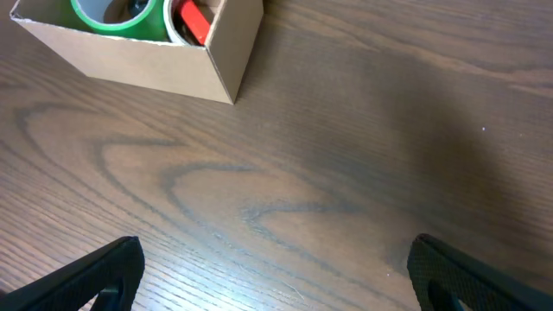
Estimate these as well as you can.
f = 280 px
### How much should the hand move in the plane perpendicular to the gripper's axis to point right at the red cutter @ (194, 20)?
Move 0.089 m left and 0.078 m up to align with the red cutter @ (194, 20).

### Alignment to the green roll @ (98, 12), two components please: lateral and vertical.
0.188 m left and 0.086 m up should do it.

